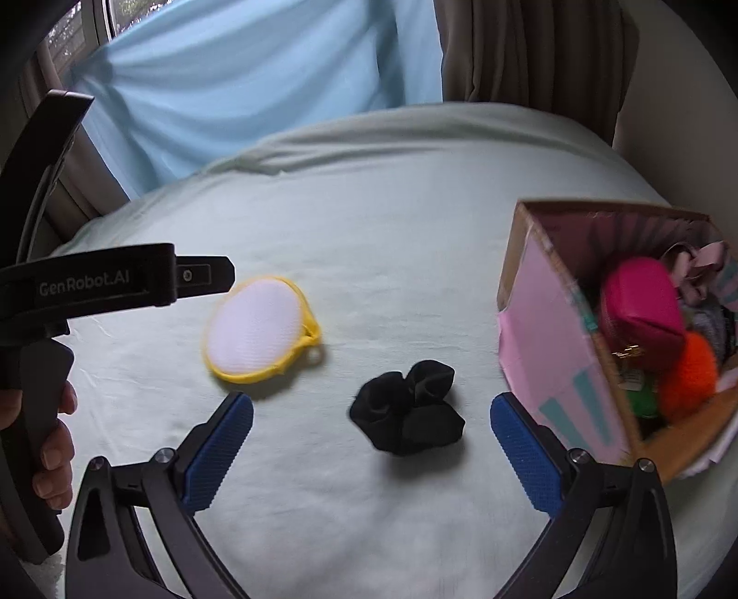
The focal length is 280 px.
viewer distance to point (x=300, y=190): 15.1 inches.
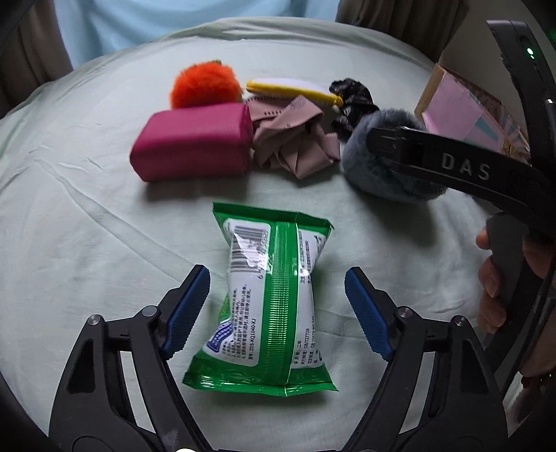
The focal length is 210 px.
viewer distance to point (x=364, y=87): 8.9 inches.
